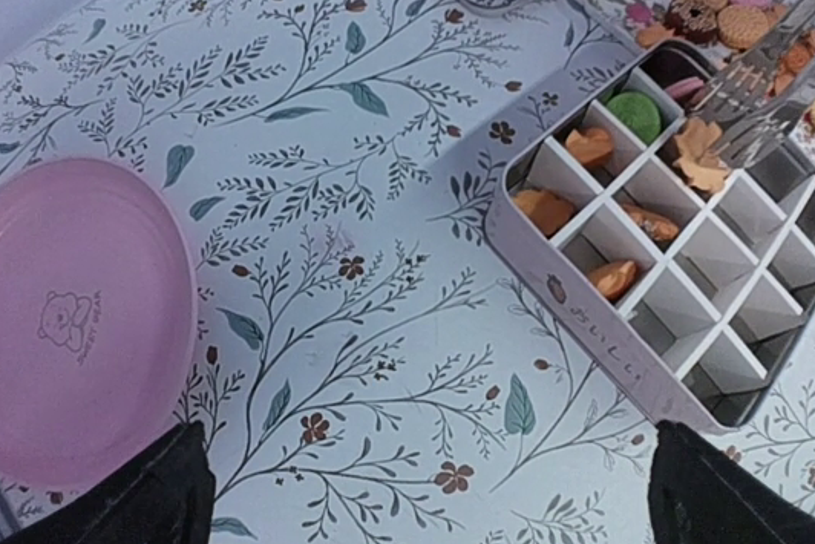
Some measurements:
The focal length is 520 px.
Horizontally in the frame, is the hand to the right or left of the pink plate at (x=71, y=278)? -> right
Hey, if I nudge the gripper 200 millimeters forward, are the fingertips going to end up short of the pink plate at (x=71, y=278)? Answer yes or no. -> no
